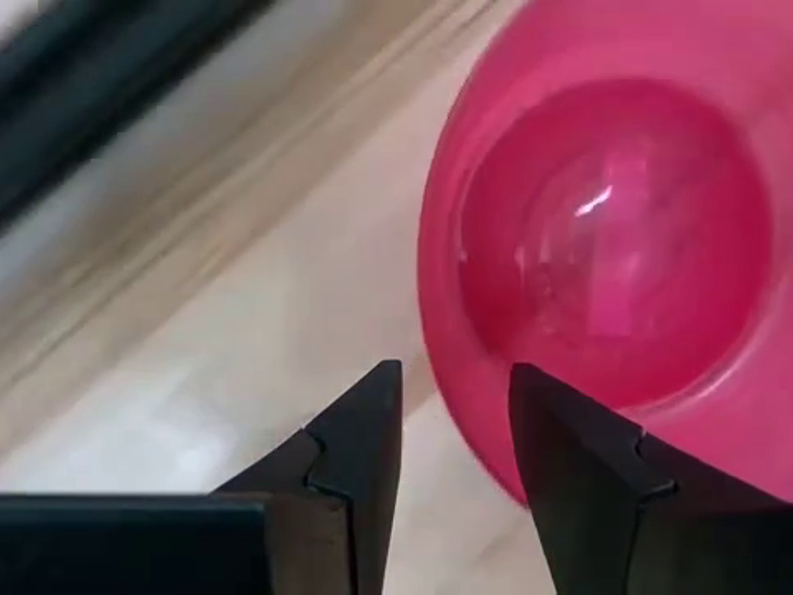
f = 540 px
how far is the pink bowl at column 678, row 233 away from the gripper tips About 7.9 centimeters
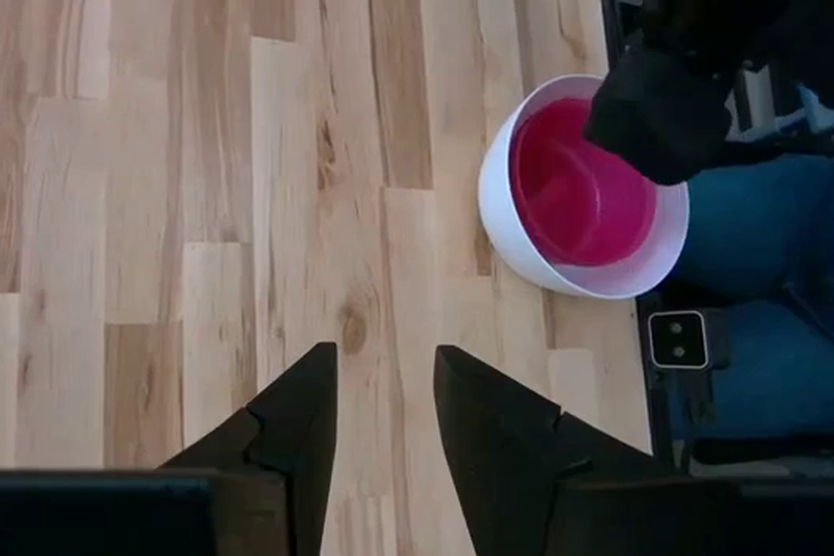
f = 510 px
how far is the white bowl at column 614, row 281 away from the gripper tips About 29.9 centimeters
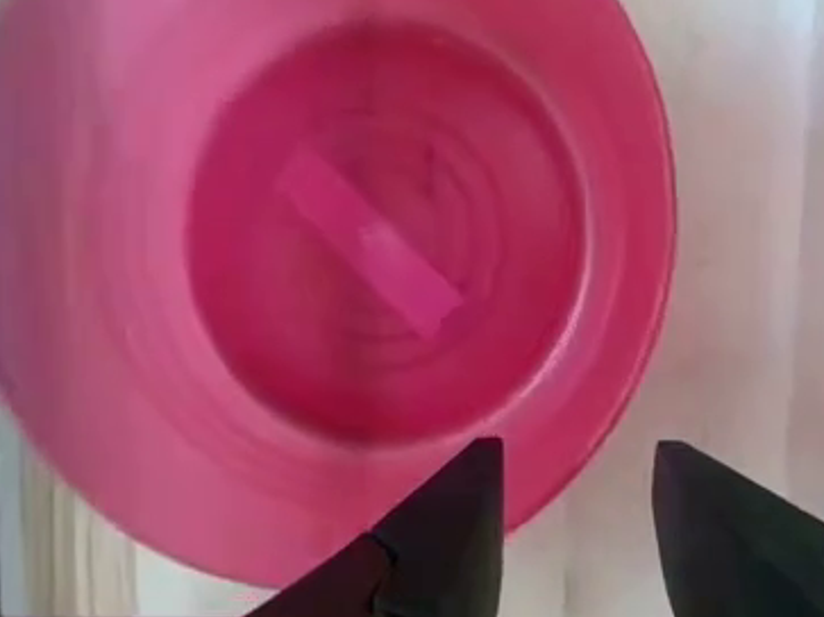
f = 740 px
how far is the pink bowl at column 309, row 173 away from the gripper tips About 9.5 centimeters
